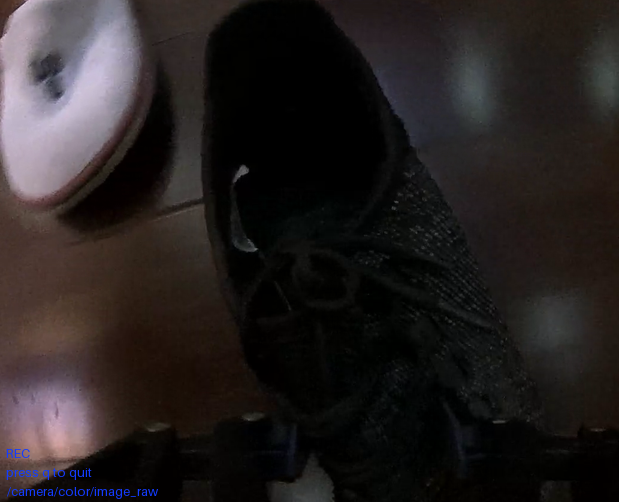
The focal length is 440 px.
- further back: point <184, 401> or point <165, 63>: point <165, 63>
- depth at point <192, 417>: 186 mm
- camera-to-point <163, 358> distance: 192 mm
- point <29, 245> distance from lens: 209 mm
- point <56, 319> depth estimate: 200 mm
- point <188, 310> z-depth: 195 mm
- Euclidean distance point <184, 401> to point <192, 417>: 8 mm
